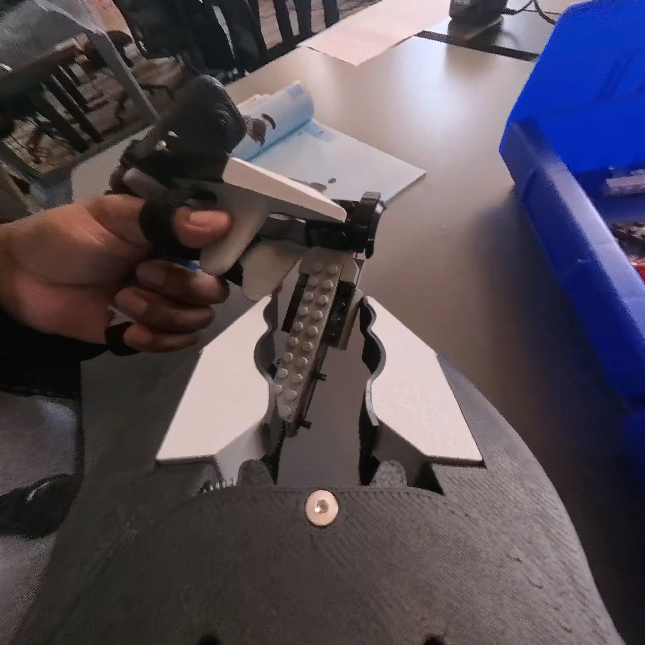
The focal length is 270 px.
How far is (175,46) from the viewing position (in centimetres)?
254.5

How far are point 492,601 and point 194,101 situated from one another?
0.906 ft

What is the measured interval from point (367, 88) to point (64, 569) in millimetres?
505

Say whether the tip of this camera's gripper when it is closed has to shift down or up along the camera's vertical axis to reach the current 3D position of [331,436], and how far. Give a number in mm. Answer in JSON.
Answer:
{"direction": "down", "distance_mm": 86}

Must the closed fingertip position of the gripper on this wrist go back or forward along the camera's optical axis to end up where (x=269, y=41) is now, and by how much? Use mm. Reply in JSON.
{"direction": "forward", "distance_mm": 3230}

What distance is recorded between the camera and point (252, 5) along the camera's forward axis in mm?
1260

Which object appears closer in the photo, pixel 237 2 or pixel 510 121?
pixel 510 121

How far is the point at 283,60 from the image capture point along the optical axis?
0.496 meters

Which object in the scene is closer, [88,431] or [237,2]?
[88,431]

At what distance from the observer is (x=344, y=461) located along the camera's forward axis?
160 millimetres

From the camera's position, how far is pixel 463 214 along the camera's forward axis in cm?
23.1

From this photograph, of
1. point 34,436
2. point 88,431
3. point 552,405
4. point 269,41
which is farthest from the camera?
point 269,41

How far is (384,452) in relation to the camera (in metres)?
0.072

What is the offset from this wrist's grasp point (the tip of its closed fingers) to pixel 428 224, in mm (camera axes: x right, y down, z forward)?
(93, -70, 82)

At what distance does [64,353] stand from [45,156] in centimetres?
375.1

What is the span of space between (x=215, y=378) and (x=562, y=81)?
0.281m

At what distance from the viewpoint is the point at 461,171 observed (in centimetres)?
25.7

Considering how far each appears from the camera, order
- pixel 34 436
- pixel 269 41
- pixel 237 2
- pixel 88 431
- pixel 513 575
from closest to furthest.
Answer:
1. pixel 513 575
2. pixel 34 436
3. pixel 88 431
4. pixel 237 2
5. pixel 269 41

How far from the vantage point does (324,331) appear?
0.135 meters

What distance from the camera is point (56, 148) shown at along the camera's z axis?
2581mm

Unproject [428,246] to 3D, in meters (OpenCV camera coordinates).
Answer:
(0.087, -0.063, 0.223)

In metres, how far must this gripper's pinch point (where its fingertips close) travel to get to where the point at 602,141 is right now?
0.251

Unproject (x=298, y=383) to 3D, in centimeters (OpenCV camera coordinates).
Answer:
(-1.1, 2.9, 12.7)

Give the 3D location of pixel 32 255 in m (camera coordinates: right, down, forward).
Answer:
(-0.152, -0.035, 0.142)

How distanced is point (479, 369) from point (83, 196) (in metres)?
0.556

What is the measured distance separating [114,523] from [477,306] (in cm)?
20.7
